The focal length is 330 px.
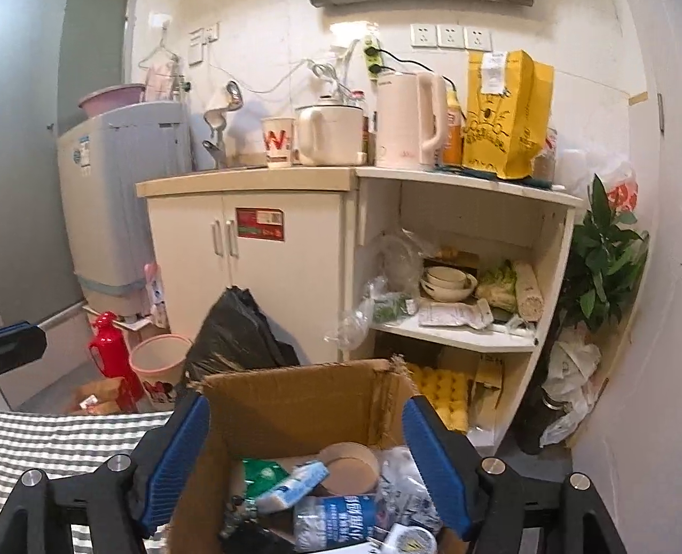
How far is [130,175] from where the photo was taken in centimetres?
93.4

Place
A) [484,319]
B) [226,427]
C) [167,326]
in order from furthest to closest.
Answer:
[167,326] > [484,319] > [226,427]

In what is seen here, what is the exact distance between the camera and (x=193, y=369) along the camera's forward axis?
2.698ft

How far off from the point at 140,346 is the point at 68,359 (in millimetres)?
590

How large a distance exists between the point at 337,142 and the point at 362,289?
1.168 feet

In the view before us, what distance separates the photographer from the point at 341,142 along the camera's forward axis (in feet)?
2.355

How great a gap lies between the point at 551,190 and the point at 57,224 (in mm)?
1727

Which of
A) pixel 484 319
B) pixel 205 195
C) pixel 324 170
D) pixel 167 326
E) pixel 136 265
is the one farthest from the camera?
pixel 167 326

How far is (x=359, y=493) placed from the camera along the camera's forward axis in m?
0.331

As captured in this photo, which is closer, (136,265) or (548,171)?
(548,171)

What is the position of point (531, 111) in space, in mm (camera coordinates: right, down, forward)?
(427, -375, 578)

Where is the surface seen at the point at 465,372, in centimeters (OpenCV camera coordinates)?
(42.5, 30.8, 102.6)

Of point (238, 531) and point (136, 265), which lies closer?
point (238, 531)

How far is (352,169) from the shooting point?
658mm

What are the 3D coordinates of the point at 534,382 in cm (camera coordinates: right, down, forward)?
(62.6, 31.4, 88.1)

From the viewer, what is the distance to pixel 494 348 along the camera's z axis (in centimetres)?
70.1

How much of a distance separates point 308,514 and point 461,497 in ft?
0.889

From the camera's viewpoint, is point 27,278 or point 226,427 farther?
point 27,278

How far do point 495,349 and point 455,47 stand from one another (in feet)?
2.901

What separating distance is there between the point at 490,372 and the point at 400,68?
1.018m

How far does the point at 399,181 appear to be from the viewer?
1000 mm

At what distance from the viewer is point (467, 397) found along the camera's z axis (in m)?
0.913

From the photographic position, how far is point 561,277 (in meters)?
0.618
